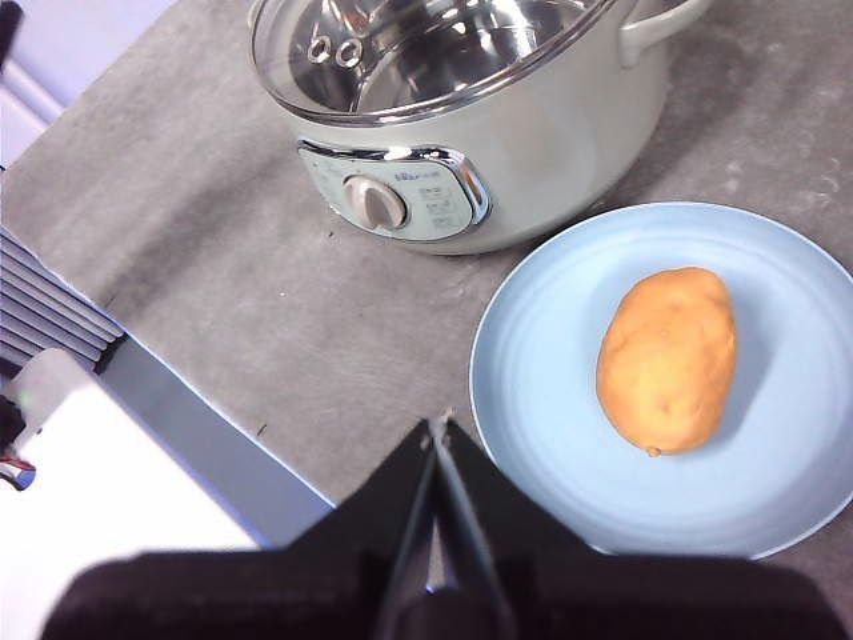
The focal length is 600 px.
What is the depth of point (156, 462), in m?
0.42
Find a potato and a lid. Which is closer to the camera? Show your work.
Potato: pixel (668, 356), depth ≈ 27.0 cm
Lid: pixel (360, 63), depth ≈ 43.8 cm
Depths: 27.0 < 43.8
Closer: potato
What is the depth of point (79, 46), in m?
1.19
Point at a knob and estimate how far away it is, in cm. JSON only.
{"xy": [377, 206], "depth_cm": 33.9}
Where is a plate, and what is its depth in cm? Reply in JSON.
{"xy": [768, 480], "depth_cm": 28.3}
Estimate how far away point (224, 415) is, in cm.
41.3
